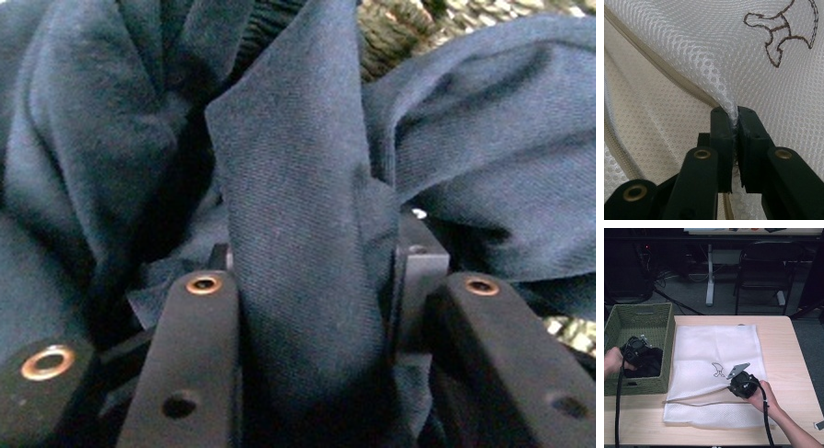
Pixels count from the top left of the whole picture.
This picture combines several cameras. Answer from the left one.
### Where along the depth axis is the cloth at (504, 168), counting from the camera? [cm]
10 centimetres.

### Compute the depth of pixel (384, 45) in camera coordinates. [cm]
15 centimetres.

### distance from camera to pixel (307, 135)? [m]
0.08 metres.

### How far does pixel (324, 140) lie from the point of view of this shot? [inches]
3 inches.

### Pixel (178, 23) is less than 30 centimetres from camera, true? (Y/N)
Y.

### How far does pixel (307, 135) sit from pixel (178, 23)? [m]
0.09 metres.

